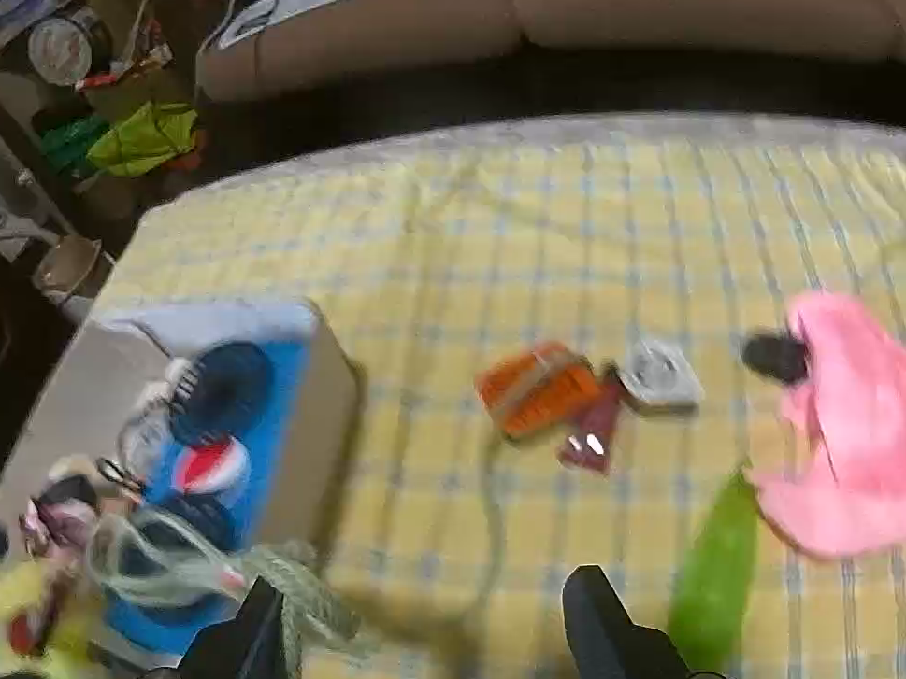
### Determine whether the yellow checked cloth or the orange tag is closer to the camera.
[A] the yellow checked cloth [B] the orange tag
B

### How far does the yellow checked cloth seen at (437, 263) sit from the orange tag seen at (540, 386)?
[A] 9.2 centimeters [B] 6.2 centimeters [C] 20.3 centimeters [D] 13.6 centimeters
D

### Does the orange tag surpass 3 centimeters in width?
[A] No [B] Yes
B

